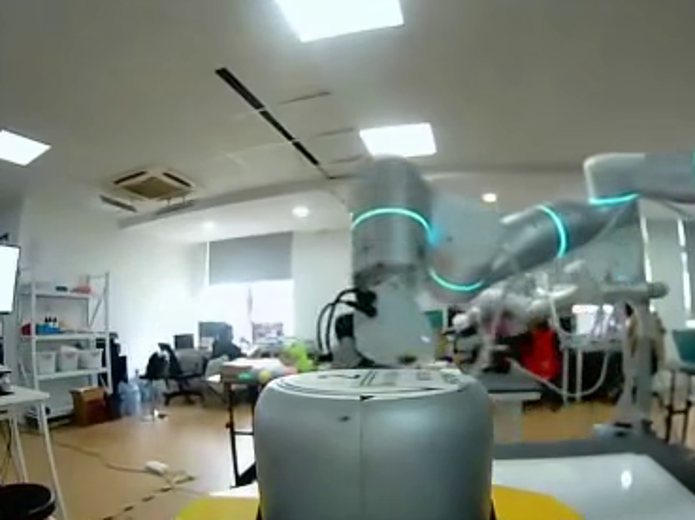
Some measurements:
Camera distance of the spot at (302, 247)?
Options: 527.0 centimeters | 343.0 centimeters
527.0 centimeters
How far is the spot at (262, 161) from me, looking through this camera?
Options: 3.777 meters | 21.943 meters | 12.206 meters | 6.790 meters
3.777 meters
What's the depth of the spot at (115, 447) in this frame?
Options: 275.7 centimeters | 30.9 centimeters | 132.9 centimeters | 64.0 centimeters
275.7 centimeters
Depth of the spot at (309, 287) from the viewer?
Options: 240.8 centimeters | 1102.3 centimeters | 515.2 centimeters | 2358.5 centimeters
515.2 centimeters
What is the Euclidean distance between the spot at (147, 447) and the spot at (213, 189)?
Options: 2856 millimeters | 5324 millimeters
2856 millimeters
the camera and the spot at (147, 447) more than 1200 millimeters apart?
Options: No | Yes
Yes
